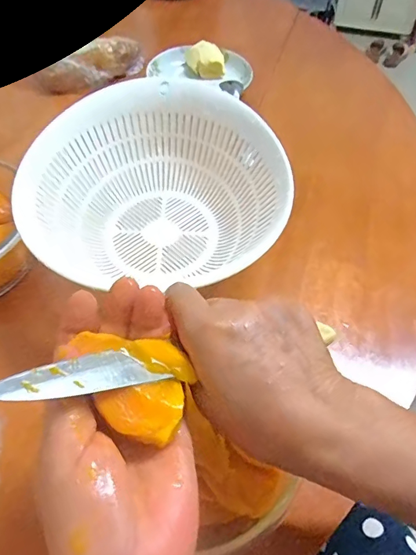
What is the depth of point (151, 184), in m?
0.386
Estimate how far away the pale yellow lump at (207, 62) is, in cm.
63.9
